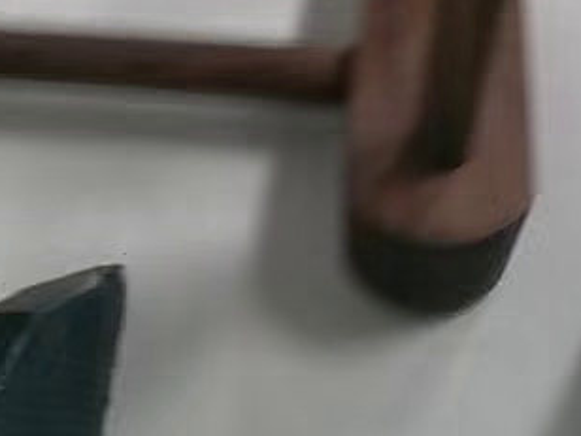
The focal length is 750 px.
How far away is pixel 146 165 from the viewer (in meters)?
0.116

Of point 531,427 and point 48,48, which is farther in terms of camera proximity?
point 48,48

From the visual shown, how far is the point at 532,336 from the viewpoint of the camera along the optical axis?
10.0 centimetres

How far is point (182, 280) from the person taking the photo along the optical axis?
0.345 ft

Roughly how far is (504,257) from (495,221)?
1.2 centimetres

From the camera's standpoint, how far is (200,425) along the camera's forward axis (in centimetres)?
9.4

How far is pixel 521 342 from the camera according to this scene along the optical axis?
0.099 m

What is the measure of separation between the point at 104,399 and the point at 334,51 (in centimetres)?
5.9

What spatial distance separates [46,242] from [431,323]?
0.056 meters

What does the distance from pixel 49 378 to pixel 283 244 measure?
0.042 m

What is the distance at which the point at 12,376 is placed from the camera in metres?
0.068

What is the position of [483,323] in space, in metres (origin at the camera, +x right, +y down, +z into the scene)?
(0.027, 0.015, 0.101)

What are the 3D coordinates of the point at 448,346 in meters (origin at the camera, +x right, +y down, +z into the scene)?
(0.021, 0.017, 0.099)

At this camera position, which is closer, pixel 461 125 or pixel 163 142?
pixel 461 125

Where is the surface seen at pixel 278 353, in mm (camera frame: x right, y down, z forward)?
(-2, 18, 99)

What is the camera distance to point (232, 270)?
106mm

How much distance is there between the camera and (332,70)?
0.111 m

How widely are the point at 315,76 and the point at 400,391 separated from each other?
1.87 inches

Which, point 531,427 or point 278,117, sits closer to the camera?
point 531,427

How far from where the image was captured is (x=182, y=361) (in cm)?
9.9
